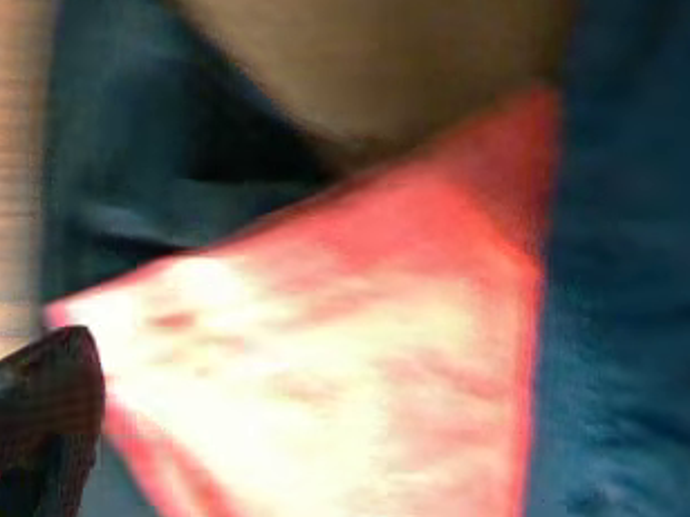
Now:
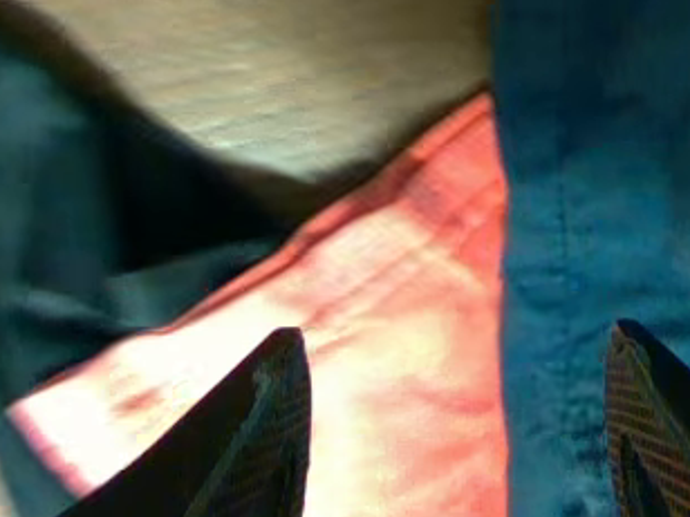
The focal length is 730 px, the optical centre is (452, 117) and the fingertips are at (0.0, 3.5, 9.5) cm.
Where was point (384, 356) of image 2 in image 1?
[412, 319]
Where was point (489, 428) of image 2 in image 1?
[500, 414]
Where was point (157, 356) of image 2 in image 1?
[200, 279]
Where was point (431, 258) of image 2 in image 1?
[460, 229]
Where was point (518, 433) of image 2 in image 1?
[542, 415]
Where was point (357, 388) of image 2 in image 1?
[381, 350]
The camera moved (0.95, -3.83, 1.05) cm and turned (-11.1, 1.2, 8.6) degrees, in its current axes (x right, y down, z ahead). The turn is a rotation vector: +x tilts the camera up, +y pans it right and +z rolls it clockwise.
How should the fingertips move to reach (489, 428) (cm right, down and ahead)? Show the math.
In image 1: (500, 414)
Lens distortion: small
With the camera's turn undone = (500, 414) rotated by (11.1, -1.2, -8.6) degrees = (514, 251)
Disparity in y = 251 - 428 = -177 px
Pixels from centre = 251 - 117 = 134 px
Depth = (focal length × move down - pixels from centre × move ahead) / disparity = (730 × (-3.83) - 134 × 1.05) / (-177) = (-2795.9 - 140.7) / (-177) = -2936.6 / (-177) = 16.6 cm
Right of the camera = (x - centre x) × depth / focal length = (489 - 452) × 16.6 / 730 = 0.8 cm
Down from the camera = (y - centre y) × depth / focal length = (428 - 117) × 16.6 / 730 = 7.1 cm
Offset = (right, down, depth) - fingertips = (0.8, 7.1, 16.6) - (0.0, 3.5, 9.5) = (0.8, 3.6, 7.1) cm
Between the fingers? no
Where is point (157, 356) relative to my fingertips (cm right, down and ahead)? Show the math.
In image 1: (200, 279)
Lens distortion: small
With the camera's turn undone = (200, 279) rotated by (11.1, -1.2, -8.6) degrees = (206, 172)
Disparity in y = 172 - 356 = -184 px
Pixels from centre = 172 - 117 = 55 px
Depth = (focal length × move down - pixels from centre × move ahead) / disparity = (730 × (-3.83) - 55 × 1.05) / (-184) = (-2795.9 - 57.75) / (-184) = -2853.65 / (-184) = 15.5 cm
Right of the camera = (x - centre x) × depth / focal length = (157 - 452) × 15.5 / 730 = -6.3 cm
Down from the camera = (y - centre y) × depth / focal length = (356 - 117) × 15.5 / 730 = 5.1 cm
Offset = (right, down, depth) - fingertips = (-6.3, 5.1, 15.5) - (0.0, 3.5, 9.5) = (-6.3, 1.6, 6.0) cm
Between the fingers? no
